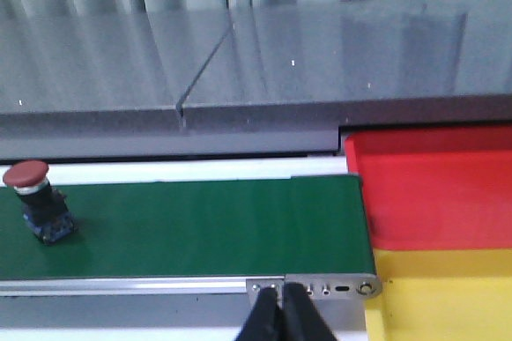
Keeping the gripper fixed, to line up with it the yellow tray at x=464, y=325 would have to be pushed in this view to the left.
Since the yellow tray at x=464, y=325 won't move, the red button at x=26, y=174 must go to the right in the image to meet it.
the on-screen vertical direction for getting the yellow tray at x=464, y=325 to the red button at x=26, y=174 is up
